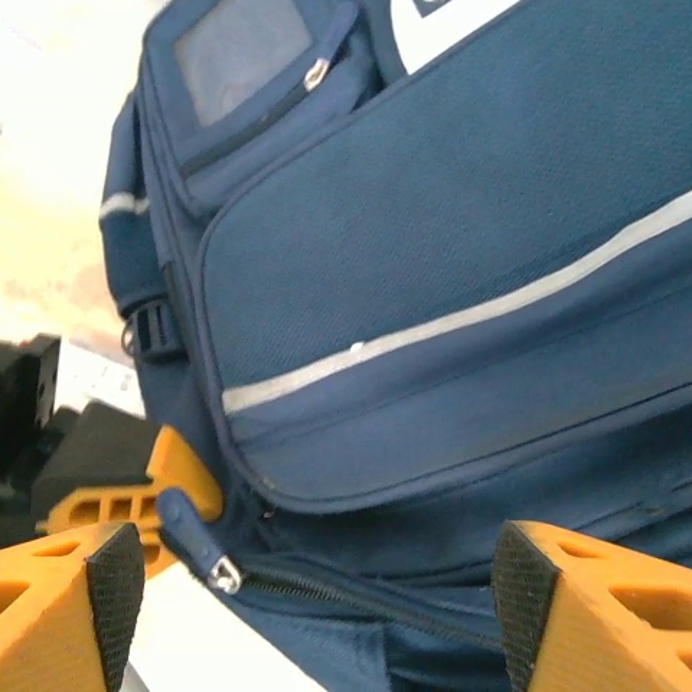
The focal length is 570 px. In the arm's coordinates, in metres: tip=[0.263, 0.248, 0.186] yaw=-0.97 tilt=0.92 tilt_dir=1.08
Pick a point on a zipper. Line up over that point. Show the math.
Zipper: at (343, 20)
Going straight down, the gripper lands at: (481, 547)
Offset right in the image ~ -0.046 m
Offset up in the image ~ 0.237 m
Image right, in the arm's axes = (cos(yaw), sin(yaw)) = (cos(-0.97), sin(-0.97)) = (0.565, -0.825)
Image up, in the arm's axes = (-sin(yaw), cos(yaw)) = (0.825, 0.565)
Move = offset right * image right + offset up * image up = -0.046 * (0.565, -0.825) + 0.237 * (0.825, 0.565) = (0.170, 0.172) m
Target = tip + move = (0.263, 0.248) + (0.170, 0.172) = (0.433, 0.420) m
Length of the move = sqrt(0.170**2 + 0.172**2) = 0.242 m
Lined up to begin with (within 0.02 m)? 0.242 >= 0.02, so no
